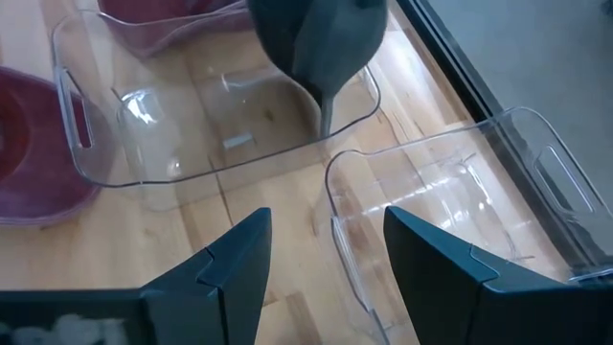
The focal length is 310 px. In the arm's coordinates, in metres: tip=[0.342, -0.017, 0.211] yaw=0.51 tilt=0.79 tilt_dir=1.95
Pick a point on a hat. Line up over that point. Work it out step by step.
Hat: at (321, 48)
Spot straight below the gripper: (286, 282)
Error right in the picture: about 0.011 m
Error up in the picture: about 0.168 m
Picture right, in the arm's axes = (cos(yaw), sin(yaw)) = (cos(0.51), sin(0.51)) = (0.873, 0.488)
Picture up, in the arm's axes = (-sin(yaw), cos(yaw)) = (-0.488, 0.873)
Move = error right * picture right + error up * picture up = 0.011 * (0.873, 0.488) + 0.168 * (-0.488, 0.873) = (-0.072, 0.152) m
New position = tip + move = (0.342, -0.017) + (-0.072, 0.152) = (0.270, 0.135) m
Length of the move = sqrt((-0.072)^2 + 0.152^2) = 0.168 m
Lined up before the move (within 0.02 m)? 0.168 >= 0.02, so no
